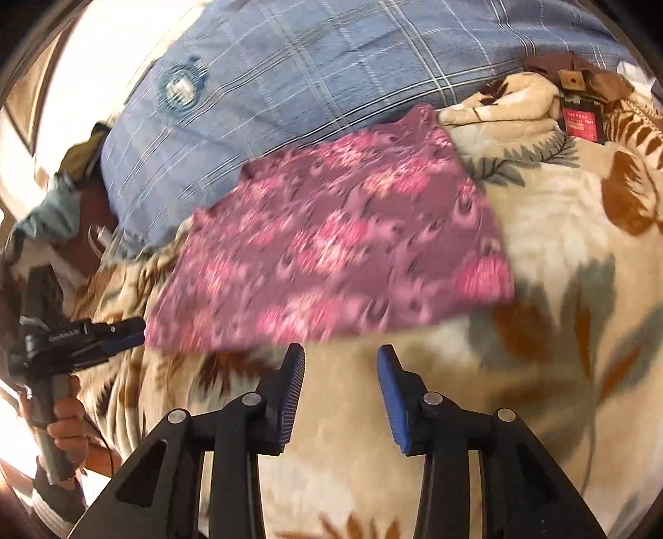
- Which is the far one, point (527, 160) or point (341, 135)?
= point (341, 135)
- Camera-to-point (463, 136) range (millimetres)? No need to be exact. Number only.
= 216
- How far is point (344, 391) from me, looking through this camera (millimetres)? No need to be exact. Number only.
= 152
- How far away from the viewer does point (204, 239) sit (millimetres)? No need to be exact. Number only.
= 366
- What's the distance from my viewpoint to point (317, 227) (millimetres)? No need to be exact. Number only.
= 216
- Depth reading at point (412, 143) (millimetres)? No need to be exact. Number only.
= 232
